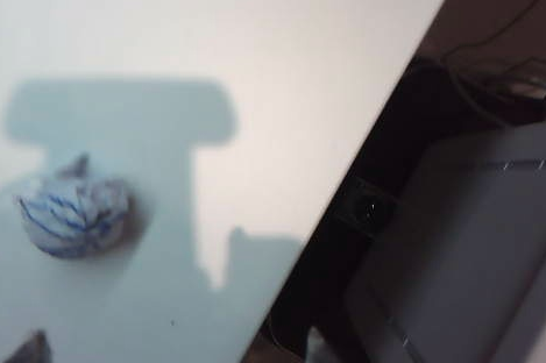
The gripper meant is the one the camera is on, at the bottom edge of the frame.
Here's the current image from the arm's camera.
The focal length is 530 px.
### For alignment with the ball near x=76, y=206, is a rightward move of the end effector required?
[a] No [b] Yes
[a] No

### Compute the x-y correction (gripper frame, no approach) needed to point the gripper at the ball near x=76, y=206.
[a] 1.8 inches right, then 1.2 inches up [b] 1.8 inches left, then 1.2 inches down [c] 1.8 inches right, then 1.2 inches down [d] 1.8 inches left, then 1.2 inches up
[b] 1.8 inches left, then 1.2 inches down

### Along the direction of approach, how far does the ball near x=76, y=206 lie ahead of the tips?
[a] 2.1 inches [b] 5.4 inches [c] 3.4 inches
[c] 3.4 inches

